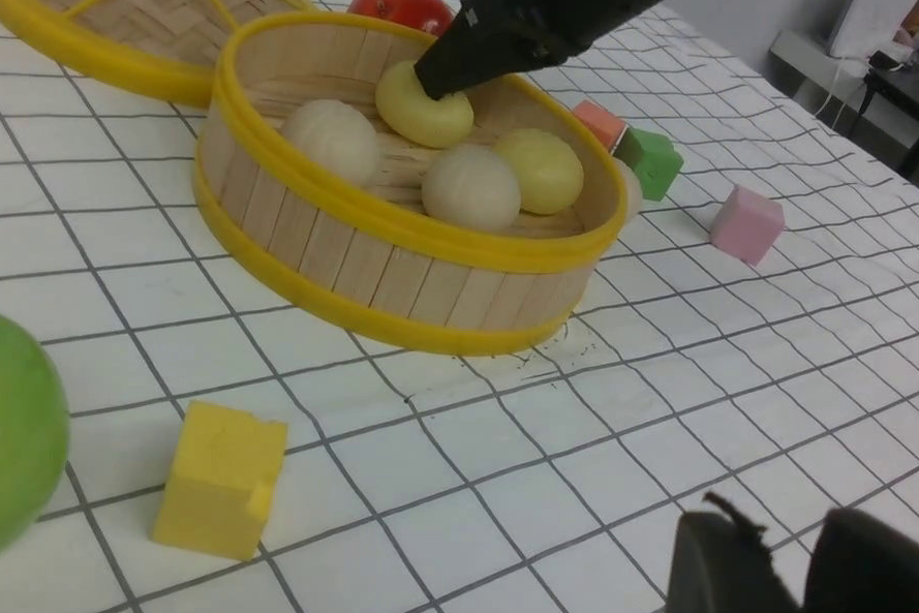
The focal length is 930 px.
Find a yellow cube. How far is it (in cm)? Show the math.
Position in the image: (232, 445)
Edge pixels: (202, 551), (242, 412)
Apparent size = sqrt((242 - 202)^2 + (551 - 412)^2) = 145 px
Real size ≈ 4.7 cm
Depth = focal length * real size / apparent size = 930 * 4.7 / 145 = 30.1 cm
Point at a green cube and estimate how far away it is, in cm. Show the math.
Position in the image: (645, 150)
Edge pixels: (628, 128), (669, 186)
Apparent size = sqrt((669 - 628)^2 + (186 - 128)^2) = 71 px
Real size ≈ 4.8 cm
Depth = focal length * real size / apparent size = 930 * 4.8 / 71 = 62.9 cm
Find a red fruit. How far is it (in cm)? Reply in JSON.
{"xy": [402, 2], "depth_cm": 56.3}
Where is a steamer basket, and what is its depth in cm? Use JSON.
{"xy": [438, 286], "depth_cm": 40.9}
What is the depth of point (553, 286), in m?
0.437
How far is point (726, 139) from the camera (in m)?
0.810
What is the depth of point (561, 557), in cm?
36.6
